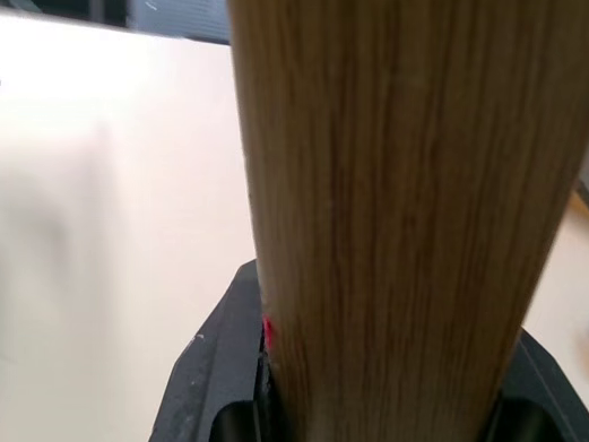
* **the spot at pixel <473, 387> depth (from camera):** 2.2 inches
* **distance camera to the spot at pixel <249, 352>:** 2.5 inches
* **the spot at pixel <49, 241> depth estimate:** 10.0 inches
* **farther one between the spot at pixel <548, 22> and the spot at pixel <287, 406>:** the spot at pixel <287, 406>
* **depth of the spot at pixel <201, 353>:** 2.5 inches
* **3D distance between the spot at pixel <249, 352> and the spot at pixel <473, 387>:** 1.2 inches
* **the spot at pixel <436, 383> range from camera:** 2.2 inches
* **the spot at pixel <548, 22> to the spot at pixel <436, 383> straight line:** 1.7 inches
